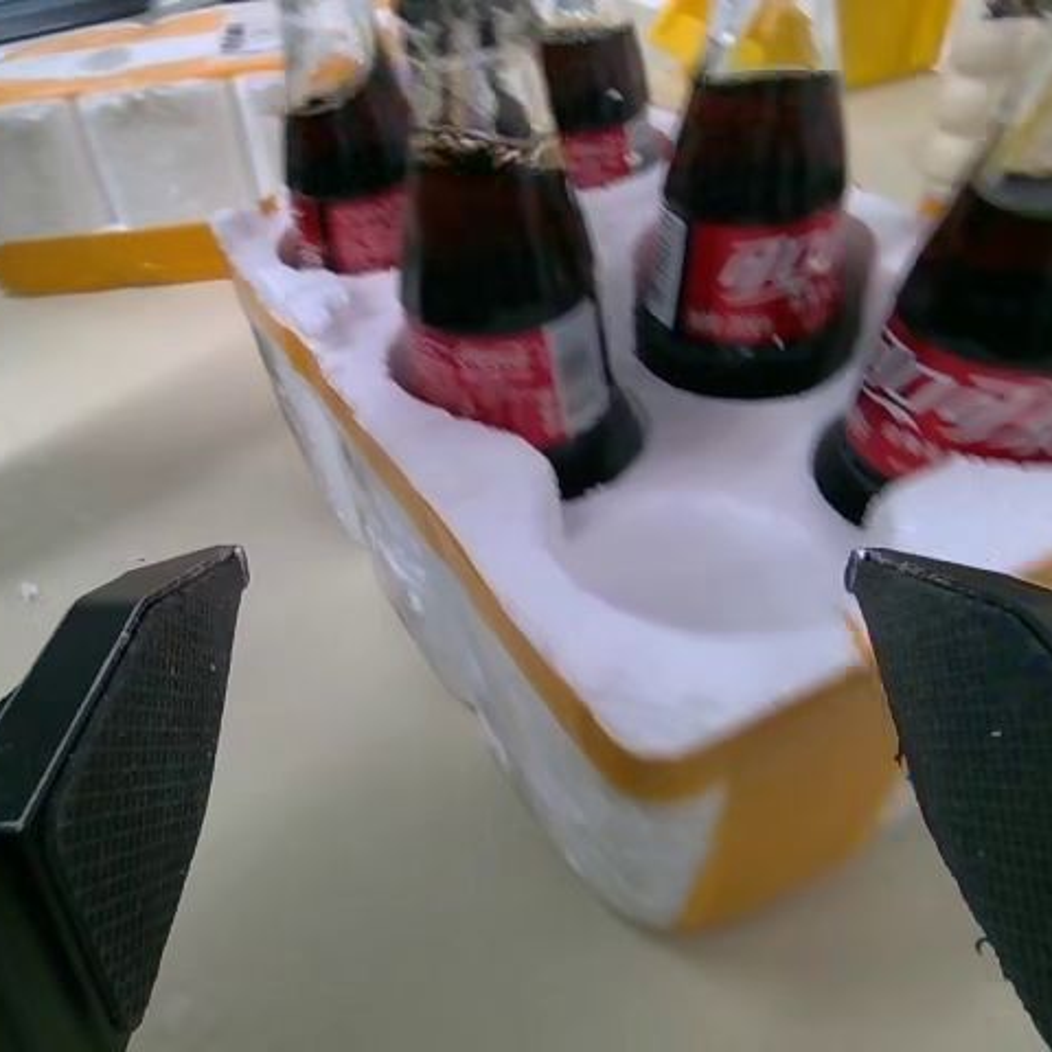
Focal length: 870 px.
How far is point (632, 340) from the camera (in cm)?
25.1
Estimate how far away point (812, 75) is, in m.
0.197
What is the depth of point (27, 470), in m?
0.387
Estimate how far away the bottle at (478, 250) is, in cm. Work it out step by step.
Actual size ≈ 4.3 cm
Endpoints: (402, 270), (583, 225)
Size in the image = √((583 - 402)² + (270 - 225)²) = 187 px
Depth = focal length · actual size / size in the image = 870 · 4.3 / 187 = 20.0 cm
